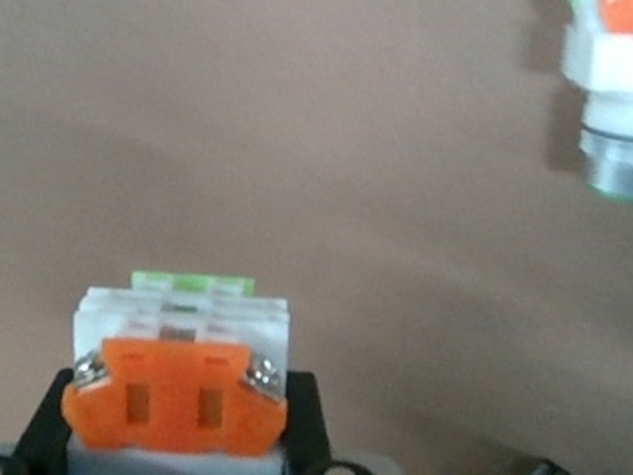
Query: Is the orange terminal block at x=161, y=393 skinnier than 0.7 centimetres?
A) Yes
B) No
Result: B
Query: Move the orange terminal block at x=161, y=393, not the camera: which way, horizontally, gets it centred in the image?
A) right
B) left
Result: A
